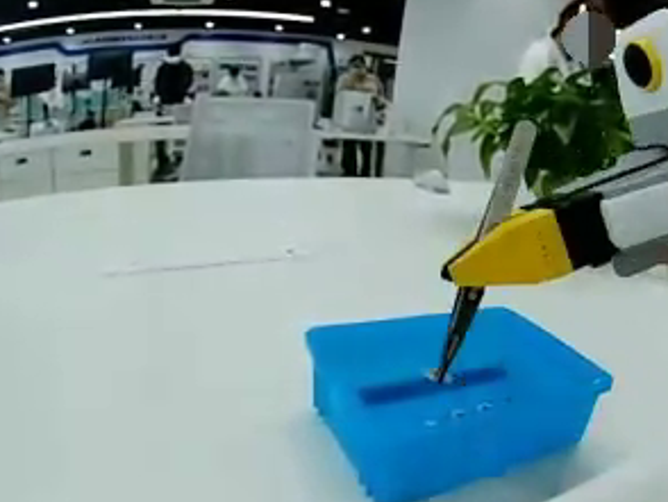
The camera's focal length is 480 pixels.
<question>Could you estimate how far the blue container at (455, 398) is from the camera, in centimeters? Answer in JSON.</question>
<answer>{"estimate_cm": 32.3}</answer>
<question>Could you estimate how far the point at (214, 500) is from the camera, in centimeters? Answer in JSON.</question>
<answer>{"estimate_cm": 22.9}</answer>
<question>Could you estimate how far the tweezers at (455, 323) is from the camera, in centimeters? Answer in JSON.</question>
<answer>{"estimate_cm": 20.0}</answer>
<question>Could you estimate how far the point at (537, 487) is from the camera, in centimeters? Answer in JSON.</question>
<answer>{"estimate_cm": 23.9}</answer>
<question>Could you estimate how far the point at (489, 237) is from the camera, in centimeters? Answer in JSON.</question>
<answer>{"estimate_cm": 18.5}</answer>
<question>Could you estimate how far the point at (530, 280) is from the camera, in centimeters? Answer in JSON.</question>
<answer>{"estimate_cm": 17.7}</answer>
